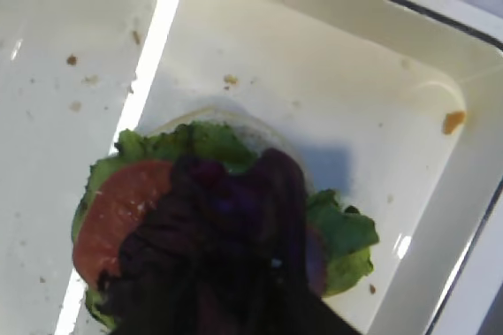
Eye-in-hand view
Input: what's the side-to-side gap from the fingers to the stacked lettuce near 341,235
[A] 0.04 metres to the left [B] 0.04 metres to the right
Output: B
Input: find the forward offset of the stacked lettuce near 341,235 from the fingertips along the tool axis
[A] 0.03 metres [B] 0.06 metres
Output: A
